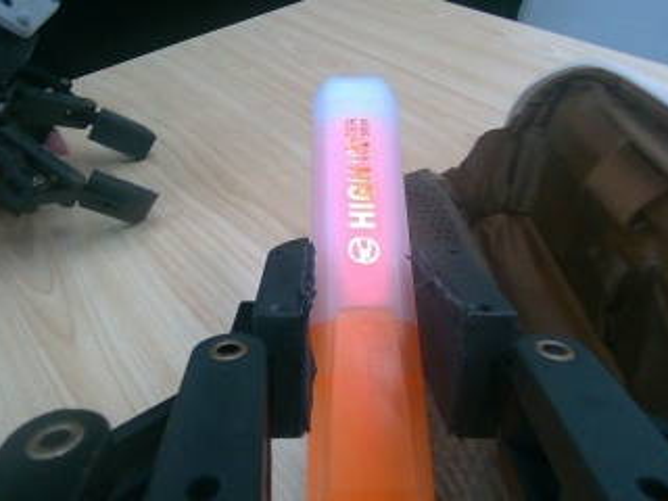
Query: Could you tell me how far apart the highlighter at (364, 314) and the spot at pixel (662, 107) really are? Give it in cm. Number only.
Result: 13.3
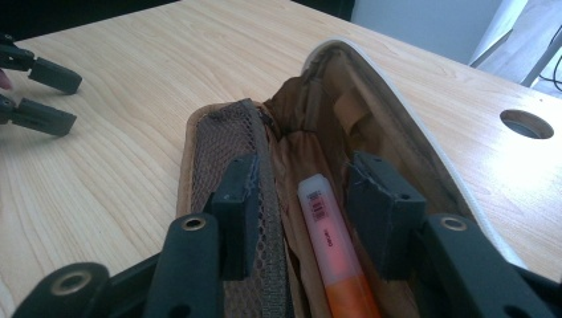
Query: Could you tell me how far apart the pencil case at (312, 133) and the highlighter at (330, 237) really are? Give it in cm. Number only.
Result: 10.1
